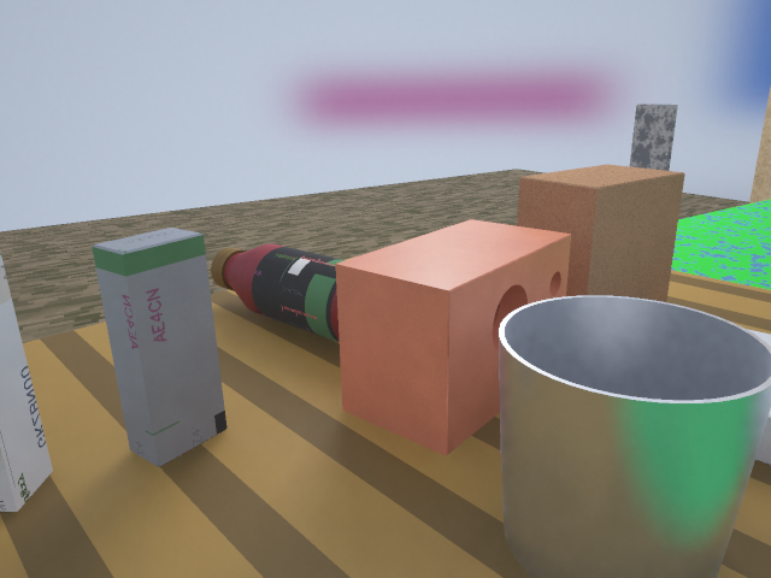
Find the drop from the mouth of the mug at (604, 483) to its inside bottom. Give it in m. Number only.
0.069
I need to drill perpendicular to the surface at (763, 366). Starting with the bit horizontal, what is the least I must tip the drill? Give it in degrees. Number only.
2
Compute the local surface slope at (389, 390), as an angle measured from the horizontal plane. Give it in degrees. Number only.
90
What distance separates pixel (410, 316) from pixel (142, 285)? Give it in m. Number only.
0.103
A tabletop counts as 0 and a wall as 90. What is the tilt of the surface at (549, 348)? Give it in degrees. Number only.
87
